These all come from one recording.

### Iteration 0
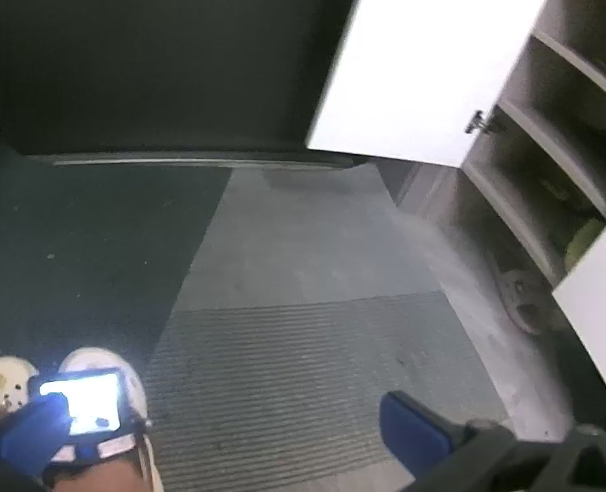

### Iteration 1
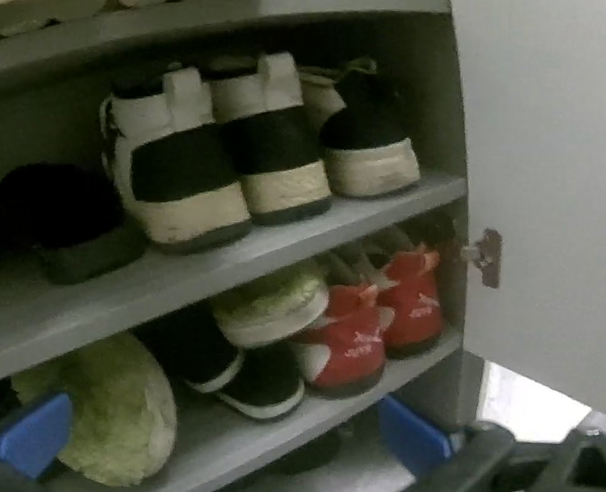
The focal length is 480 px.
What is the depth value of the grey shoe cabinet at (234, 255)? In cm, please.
34.2 centimeters
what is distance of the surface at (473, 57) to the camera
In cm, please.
39.3 centimeters
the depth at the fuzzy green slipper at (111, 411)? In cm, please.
32.7 centimeters
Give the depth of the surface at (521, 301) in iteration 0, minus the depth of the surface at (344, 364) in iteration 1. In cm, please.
59.9 centimeters
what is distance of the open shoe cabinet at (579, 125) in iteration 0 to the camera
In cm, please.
102.3 centimeters
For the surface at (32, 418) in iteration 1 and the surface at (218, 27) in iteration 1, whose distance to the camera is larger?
The surface at (218, 27) in iteration 1
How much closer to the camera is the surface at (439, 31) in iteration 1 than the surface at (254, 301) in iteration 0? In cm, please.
40.1 centimeters
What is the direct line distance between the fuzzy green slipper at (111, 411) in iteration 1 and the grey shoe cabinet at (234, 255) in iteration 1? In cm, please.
15.0 centimeters
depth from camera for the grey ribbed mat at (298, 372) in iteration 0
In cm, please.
73.9 centimeters
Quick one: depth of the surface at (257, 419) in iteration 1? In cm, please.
42.6 centimeters
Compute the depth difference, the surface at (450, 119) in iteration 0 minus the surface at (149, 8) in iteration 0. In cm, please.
19.3 centimeters
